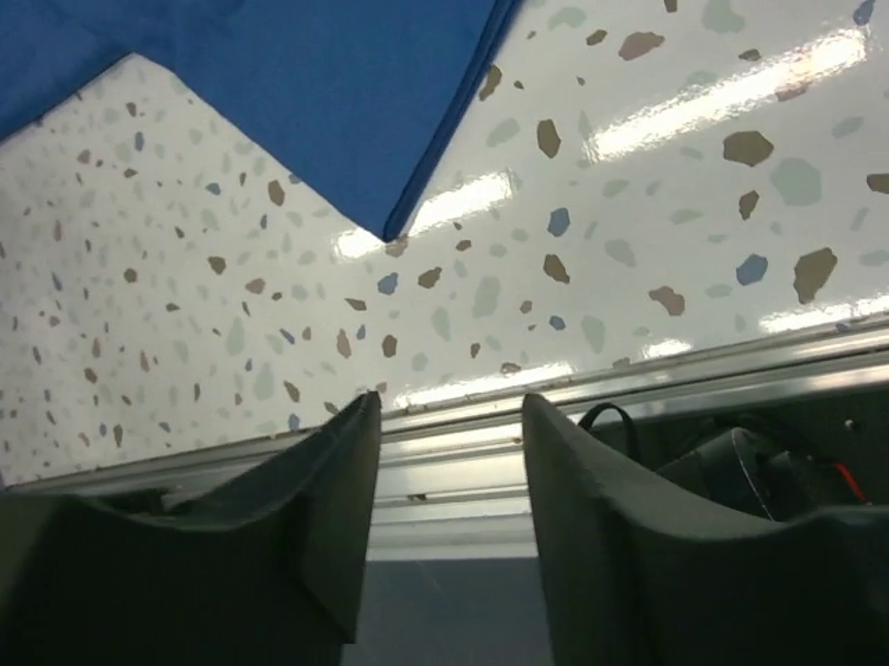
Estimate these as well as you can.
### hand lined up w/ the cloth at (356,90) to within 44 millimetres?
No

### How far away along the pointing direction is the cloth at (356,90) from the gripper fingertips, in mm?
About 254 millimetres

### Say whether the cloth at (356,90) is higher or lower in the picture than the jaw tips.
Higher

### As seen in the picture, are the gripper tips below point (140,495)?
No

